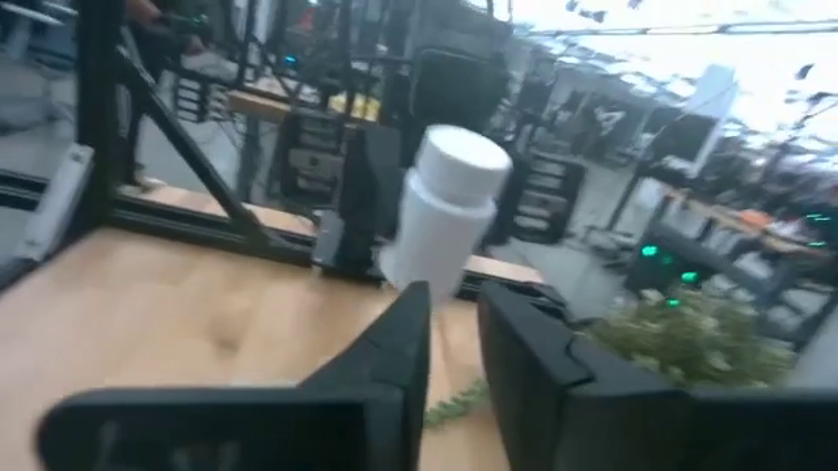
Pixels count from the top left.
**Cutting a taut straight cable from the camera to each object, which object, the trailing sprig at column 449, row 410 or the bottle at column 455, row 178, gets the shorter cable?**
the bottle

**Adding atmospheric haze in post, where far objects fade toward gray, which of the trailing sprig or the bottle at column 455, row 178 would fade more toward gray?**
the trailing sprig

